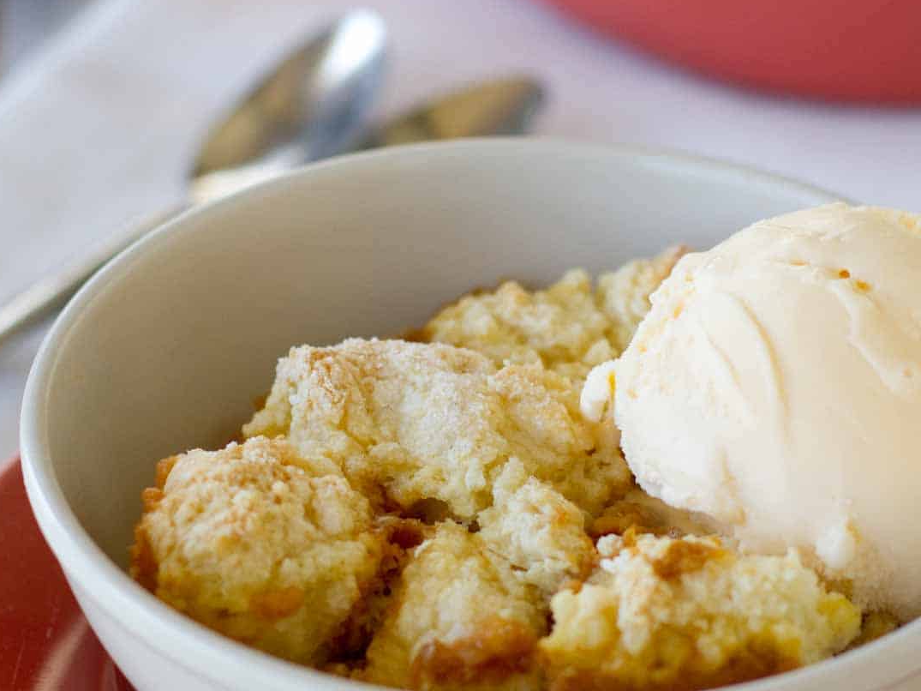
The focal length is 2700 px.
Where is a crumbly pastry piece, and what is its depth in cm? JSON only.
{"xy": [439, 424], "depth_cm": 37.7}
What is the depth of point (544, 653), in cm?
34.5
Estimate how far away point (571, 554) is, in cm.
36.0
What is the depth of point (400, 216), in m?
0.43
